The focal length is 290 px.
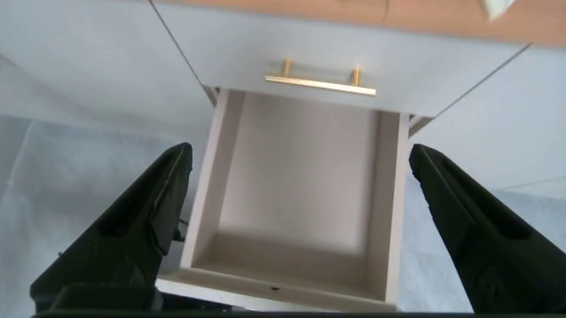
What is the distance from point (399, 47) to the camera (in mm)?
292

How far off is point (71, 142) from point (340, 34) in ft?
3.725

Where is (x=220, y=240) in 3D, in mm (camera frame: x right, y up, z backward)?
(-137, -179, -631)

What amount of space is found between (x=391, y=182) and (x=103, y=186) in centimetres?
95.8

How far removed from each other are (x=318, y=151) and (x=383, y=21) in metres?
0.418

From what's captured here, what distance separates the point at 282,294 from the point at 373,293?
0.186 m

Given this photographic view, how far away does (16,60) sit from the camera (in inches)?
18.11

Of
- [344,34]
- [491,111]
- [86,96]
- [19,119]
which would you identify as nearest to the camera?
[344,34]

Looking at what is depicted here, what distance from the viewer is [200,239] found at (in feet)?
1.775

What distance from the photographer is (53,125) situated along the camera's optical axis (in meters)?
1.070

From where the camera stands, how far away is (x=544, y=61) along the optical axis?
0.283 meters

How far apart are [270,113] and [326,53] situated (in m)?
0.360

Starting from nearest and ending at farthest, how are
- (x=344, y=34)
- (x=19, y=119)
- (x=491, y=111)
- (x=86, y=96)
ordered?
(x=344, y=34) < (x=491, y=111) < (x=86, y=96) < (x=19, y=119)

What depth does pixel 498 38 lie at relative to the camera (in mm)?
251

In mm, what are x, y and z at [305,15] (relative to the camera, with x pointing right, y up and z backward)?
(20, 130, -261)

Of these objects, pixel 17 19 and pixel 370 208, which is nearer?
pixel 17 19

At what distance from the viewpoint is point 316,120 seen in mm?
655

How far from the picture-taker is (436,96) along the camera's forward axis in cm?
37.9

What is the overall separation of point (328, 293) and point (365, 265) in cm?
15.6

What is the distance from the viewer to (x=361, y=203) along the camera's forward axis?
0.632 m

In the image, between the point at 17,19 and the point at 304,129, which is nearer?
the point at 17,19

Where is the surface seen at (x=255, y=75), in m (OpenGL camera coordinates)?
(-0.037, 0.114, -0.396)

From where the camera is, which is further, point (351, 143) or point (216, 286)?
point (351, 143)
